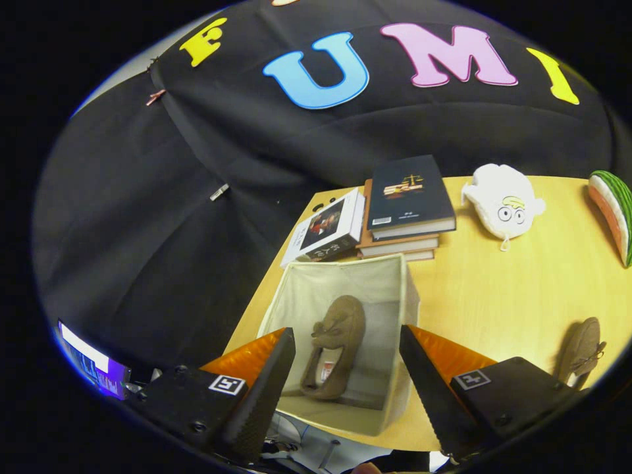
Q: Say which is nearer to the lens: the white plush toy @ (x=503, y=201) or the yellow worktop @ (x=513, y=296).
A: The yellow worktop.
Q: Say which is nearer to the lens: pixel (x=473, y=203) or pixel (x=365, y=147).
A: Pixel (x=473, y=203).
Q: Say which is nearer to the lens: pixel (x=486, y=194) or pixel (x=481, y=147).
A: Pixel (x=486, y=194).
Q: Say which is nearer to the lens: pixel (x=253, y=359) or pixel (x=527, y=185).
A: Pixel (x=253, y=359).
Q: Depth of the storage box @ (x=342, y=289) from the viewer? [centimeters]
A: Around 34.9 centimeters.
